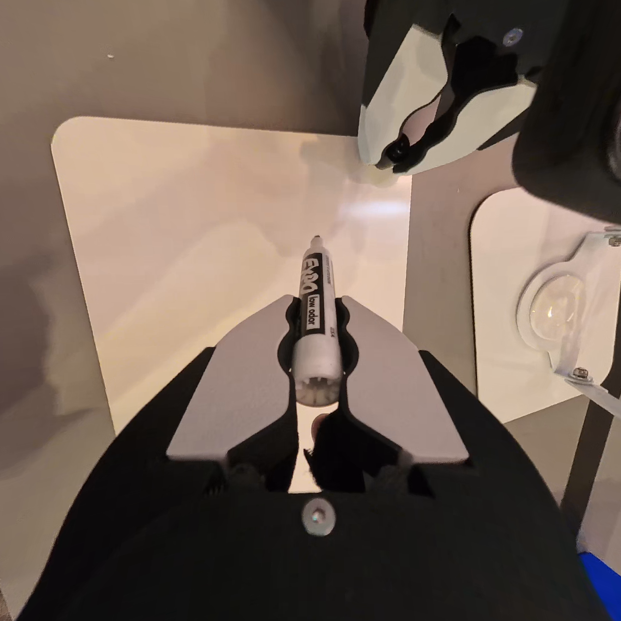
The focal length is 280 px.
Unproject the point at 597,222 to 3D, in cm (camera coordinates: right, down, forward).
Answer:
(26.5, -8.1, 25.8)

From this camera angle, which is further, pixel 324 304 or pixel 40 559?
pixel 40 559

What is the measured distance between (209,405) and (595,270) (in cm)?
35.8

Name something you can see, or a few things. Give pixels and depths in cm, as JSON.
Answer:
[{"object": "whiteboard", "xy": [186, 229], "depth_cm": 19.4}, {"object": "uncapped marker", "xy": [315, 302], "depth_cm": 11.5}]

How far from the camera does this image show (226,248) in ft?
0.661

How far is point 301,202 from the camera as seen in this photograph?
0.205 m

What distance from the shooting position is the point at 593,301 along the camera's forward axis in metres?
0.275

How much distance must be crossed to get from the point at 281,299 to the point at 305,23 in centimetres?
18.6

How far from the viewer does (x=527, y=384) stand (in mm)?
284

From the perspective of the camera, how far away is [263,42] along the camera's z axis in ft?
0.597

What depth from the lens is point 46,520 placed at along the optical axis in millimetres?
215

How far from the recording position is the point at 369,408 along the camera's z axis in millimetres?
73

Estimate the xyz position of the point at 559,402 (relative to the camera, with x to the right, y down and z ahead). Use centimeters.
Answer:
(27.2, 10.1, 29.9)

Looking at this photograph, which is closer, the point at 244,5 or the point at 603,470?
the point at 244,5

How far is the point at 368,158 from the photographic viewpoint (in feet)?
0.614

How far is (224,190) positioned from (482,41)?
157 millimetres

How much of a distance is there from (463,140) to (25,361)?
0.989 ft

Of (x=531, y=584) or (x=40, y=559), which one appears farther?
(x=40, y=559)
